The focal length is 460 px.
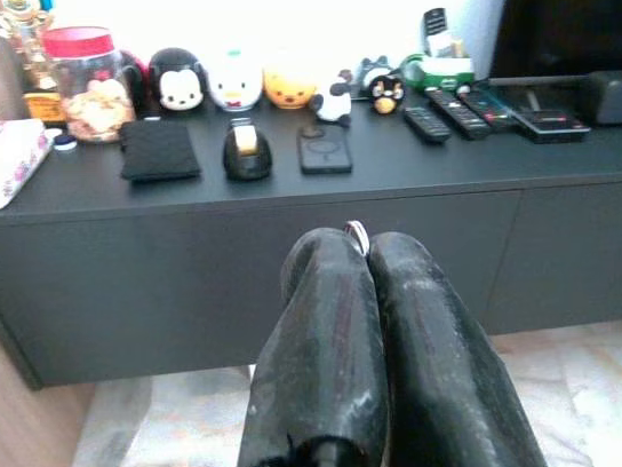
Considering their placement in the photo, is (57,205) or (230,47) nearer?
(57,205)

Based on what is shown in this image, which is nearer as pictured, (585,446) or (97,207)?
(97,207)

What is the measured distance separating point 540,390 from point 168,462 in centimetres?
79.0

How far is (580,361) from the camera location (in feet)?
3.445

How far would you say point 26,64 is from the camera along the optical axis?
29.96 inches

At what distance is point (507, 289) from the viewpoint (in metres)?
0.774

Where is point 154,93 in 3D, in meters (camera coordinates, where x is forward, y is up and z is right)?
(0.818, 0.246, -0.274)

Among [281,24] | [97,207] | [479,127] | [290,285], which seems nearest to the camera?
[290,285]

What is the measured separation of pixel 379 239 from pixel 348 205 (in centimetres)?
54.7

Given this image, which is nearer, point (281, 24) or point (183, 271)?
point (183, 271)

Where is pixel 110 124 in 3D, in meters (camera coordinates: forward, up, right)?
(0.732, 0.171, -0.314)

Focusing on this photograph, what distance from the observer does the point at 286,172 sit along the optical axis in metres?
0.668

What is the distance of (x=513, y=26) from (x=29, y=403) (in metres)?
1.027

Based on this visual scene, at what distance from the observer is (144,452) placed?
913 millimetres

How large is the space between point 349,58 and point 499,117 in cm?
31.9

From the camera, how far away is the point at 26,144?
25.39 inches

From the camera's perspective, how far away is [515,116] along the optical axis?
2.573ft

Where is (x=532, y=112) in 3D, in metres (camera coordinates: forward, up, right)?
(0.795, 0.214, 0.392)

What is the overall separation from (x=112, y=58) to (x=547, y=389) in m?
1.063

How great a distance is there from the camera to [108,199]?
2.008 feet

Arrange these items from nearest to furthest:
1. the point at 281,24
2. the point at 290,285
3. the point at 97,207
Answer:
1. the point at 290,285
2. the point at 97,207
3. the point at 281,24

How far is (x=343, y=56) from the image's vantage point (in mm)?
912

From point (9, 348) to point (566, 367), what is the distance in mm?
1102
